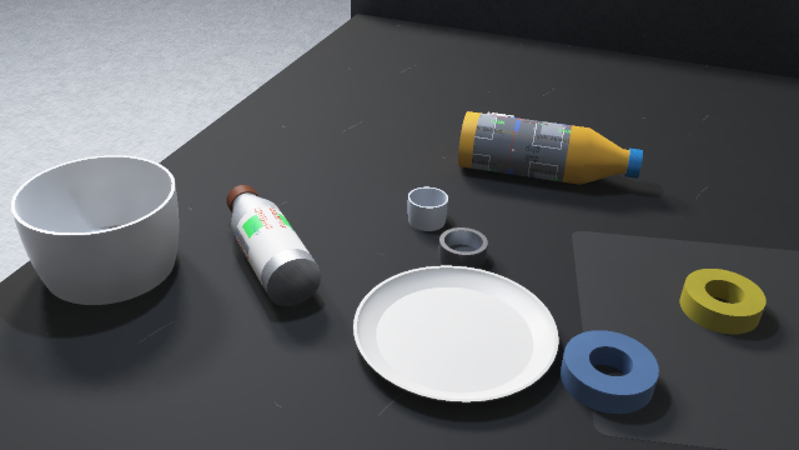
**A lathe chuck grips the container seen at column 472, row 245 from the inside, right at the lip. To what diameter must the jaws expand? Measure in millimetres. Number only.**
35

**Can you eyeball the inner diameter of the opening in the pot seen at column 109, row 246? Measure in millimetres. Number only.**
123

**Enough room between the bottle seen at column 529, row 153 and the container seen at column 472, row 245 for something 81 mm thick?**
Yep

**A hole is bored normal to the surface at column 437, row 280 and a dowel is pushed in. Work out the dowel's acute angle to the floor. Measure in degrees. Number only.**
62

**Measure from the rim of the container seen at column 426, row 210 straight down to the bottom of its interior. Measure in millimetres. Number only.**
24

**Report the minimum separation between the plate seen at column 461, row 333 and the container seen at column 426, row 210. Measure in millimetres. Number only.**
73

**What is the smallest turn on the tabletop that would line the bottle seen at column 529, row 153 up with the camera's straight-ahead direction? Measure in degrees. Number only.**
77

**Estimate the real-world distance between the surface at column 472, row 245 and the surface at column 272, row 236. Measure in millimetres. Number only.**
189

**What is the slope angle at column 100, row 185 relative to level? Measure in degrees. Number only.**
86

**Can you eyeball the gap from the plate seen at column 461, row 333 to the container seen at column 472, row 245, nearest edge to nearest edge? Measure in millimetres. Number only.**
10

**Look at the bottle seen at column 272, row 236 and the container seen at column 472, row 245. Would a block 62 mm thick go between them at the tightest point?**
Yep

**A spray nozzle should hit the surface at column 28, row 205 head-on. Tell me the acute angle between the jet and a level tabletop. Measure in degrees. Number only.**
2

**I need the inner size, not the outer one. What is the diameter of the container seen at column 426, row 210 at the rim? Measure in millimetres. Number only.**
36

